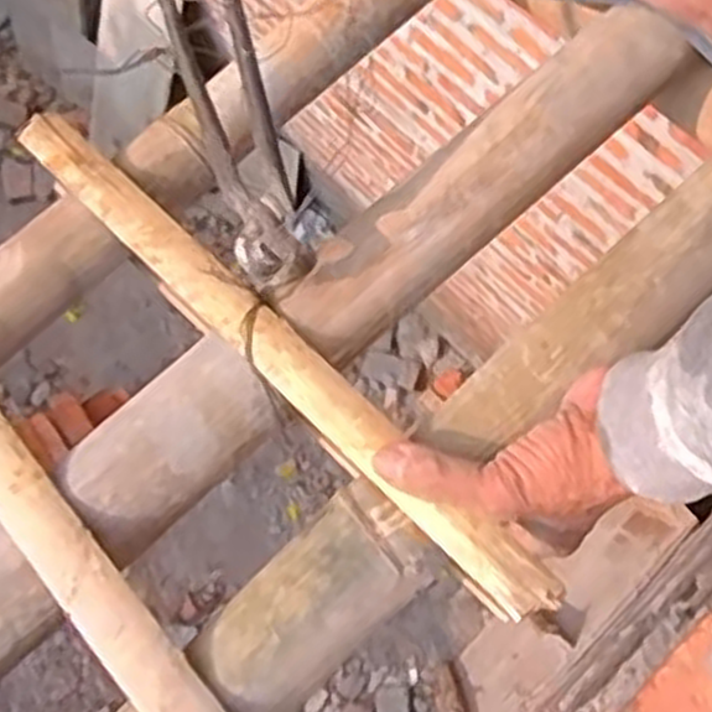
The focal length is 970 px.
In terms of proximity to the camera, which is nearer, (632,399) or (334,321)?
(632,399)

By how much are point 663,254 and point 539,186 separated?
9.1cm

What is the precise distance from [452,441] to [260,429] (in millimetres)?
106

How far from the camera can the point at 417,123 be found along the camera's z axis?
2081 mm

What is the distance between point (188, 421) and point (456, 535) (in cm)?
15.3

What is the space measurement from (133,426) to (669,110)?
41.9 cm

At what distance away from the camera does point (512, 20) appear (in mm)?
1461

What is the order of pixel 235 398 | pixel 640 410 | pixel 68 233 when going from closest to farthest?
1. pixel 640 410
2. pixel 235 398
3. pixel 68 233

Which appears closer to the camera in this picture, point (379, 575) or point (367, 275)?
point (379, 575)

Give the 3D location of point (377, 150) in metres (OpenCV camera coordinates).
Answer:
(0.055, -0.520, 2.441)

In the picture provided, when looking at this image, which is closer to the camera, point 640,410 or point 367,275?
point 640,410

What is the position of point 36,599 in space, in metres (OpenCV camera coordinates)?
(-0.156, 0.120, 0.510)

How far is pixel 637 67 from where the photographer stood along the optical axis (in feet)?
1.901

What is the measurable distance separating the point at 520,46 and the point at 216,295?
110.2cm

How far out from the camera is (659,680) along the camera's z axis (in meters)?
0.565

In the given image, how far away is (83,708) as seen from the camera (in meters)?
0.977

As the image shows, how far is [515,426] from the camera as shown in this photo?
1.640ft

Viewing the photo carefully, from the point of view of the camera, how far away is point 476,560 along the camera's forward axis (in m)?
0.470

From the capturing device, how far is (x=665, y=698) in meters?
0.560

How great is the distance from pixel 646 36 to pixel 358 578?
366mm

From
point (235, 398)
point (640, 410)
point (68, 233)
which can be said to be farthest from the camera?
point (68, 233)

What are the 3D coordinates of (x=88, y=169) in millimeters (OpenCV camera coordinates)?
(-153, -109, 581)

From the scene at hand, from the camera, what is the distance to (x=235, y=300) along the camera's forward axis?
531mm
